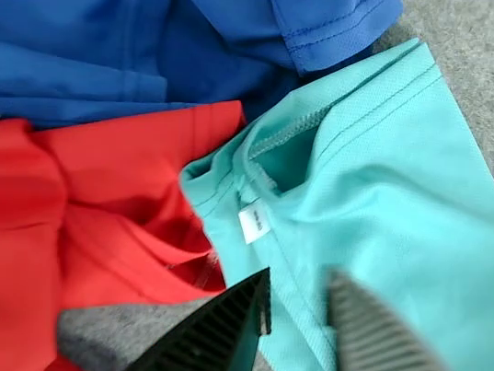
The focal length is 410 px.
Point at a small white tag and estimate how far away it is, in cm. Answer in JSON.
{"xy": [252, 214], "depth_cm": 16.8}
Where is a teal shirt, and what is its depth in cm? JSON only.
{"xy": [364, 172], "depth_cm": 19.2}
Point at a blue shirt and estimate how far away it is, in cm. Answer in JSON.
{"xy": [85, 60], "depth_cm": 16.2}
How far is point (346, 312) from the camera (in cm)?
10.8
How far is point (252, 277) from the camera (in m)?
0.123
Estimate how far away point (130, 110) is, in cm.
15.4
